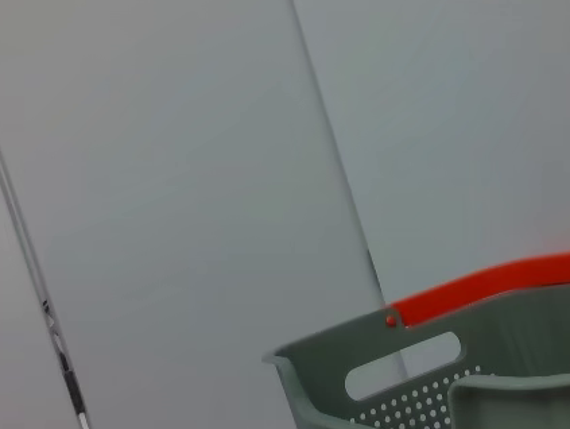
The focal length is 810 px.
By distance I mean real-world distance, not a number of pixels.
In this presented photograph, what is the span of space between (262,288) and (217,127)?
0.190m

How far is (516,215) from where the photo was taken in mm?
722

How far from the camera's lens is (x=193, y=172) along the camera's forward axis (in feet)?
3.011

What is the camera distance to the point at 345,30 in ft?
2.915

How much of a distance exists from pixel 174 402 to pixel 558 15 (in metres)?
0.548

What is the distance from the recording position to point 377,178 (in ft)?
2.980

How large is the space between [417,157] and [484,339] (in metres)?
0.219

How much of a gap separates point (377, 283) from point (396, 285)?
0.045m

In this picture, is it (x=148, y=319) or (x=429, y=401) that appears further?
(x=148, y=319)

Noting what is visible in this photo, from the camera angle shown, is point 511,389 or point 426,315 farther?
point 426,315

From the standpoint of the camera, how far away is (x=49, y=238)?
0.859 meters

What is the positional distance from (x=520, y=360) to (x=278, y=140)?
0.397 meters

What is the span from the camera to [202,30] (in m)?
0.938

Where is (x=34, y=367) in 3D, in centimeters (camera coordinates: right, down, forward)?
(-25.6, 15.7, 83.9)

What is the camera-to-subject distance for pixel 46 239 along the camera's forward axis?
33.76 inches

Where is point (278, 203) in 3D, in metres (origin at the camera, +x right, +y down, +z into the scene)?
(-0.008, -0.013, 0.947)

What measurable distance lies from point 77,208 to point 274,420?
0.321 m

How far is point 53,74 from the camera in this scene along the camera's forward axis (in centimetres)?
87.9

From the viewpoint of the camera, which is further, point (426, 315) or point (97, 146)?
point (97, 146)

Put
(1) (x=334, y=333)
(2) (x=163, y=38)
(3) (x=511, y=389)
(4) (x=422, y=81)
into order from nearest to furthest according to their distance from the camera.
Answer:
(3) (x=511, y=389) < (1) (x=334, y=333) < (4) (x=422, y=81) < (2) (x=163, y=38)

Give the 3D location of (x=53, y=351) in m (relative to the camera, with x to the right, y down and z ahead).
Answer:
(-0.240, 0.142, 0.848)

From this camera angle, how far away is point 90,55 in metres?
0.895

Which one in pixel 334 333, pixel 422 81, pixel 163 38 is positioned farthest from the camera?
pixel 163 38
